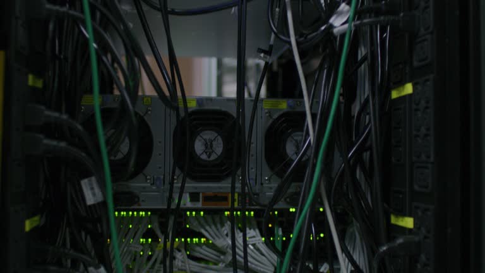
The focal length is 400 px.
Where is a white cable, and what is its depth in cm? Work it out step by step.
Pixel: (330, 222)
Endpoints: (287, 0), (341, 271)
Apparent size = sqrt((341 - 287)^2 + (271 - 0)^2) = 276 px
Actual size ≈ 37.3 cm
Distance from the camera = focal length * actual size / apparent size = 400 * 37.3 / 276 = 54.1 cm
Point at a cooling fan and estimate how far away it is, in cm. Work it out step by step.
Pixel: (146, 153)
Endpoints: (117, 96), (150, 206)
Apparent size = sqrt((150 - 117)^2 + (206 - 96)^2) = 115 px
Actual size ≈ 18.9 cm
Distance from the camera = focal length * actual size / apparent size = 400 * 18.9 / 115 = 65.7 cm
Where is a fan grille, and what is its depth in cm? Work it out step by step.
Pixel: (207, 145)
Endpoints: (204, 181), (209, 110)
Apparent size = sqrt((209 - 204)^2 + (181 - 110)^2) = 71 px
Actual size ≈ 12.1 cm
Distance from the camera = focal length * actual size / apparent size = 400 * 12.1 / 71 = 68.2 cm
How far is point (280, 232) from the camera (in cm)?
69.4
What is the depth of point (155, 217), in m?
0.698
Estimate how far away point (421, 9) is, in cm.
51.9
